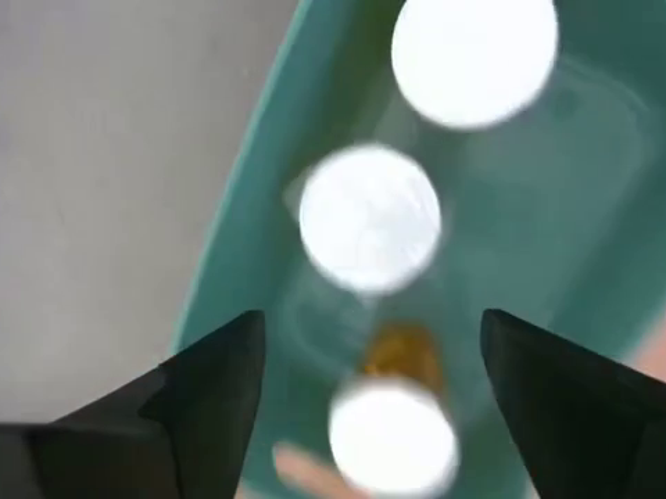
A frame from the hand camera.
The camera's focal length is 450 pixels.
What is the separation between the fingertips and the white cap at (475, 46)? Use inches. Tell me briefly. 3.1 inches from the fingertips.
You're looking through the wrist camera. How would you move to aim straight at the teal bin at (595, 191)? Use inches. Tell me briefly. Jog 3.8 inches to the right and 0.7 inches up.
How far past the fingertips, in the pointing direction, is the teal bin? Use inches. Tell me briefly. About 3.3 inches, forward only.
